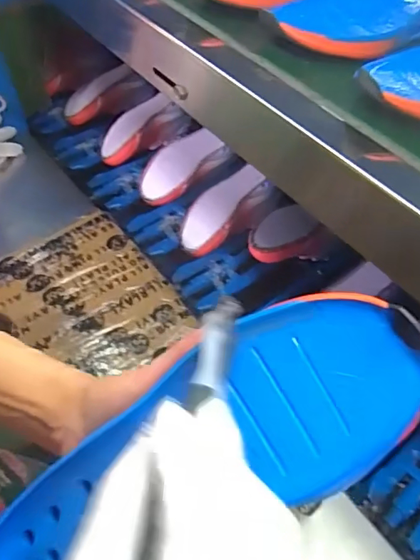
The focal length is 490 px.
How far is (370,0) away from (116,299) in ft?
1.686

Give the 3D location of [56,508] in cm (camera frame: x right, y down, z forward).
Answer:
(-8.7, 13.0, 30.0)

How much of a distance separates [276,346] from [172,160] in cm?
66.9

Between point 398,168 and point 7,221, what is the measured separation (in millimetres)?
754

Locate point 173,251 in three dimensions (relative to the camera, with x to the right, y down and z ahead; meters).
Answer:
(-0.061, -0.051, 0.846)

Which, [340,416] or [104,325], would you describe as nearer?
[340,416]

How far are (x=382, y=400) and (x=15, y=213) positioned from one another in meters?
0.820

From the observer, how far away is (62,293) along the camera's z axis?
752 mm

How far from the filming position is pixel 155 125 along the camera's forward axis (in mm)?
975

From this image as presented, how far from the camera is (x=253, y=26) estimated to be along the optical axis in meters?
0.484

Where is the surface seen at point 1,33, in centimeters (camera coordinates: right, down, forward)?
(-36.7, -43.4, 85.6)

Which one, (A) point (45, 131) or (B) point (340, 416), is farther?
(A) point (45, 131)

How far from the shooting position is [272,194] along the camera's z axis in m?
0.833

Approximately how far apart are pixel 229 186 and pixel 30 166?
0.395 meters

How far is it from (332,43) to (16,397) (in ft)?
1.283

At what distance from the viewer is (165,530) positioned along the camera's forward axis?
18.2cm

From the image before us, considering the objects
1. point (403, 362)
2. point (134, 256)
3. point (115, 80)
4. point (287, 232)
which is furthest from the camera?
point (115, 80)

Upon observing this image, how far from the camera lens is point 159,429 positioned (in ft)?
0.682

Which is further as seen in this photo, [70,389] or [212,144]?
[212,144]

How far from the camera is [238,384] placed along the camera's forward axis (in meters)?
0.283

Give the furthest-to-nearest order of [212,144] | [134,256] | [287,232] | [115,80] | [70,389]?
[115,80]
[212,144]
[134,256]
[287,232]
[70,389]

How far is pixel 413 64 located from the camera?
40.6 cm

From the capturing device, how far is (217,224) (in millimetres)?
813
